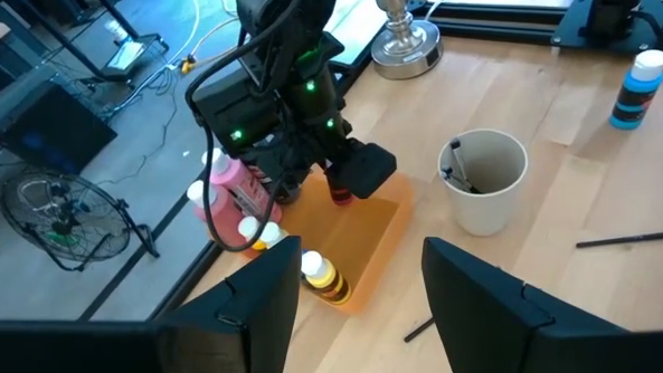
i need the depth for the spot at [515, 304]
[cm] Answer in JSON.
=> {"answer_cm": 6.6}
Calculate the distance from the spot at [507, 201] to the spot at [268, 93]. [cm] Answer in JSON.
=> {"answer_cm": 26.3}
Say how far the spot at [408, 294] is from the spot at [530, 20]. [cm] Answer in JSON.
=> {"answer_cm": 52.1}
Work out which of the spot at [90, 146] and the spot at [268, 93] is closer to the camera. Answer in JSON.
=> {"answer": "spot at [268, 93]"}
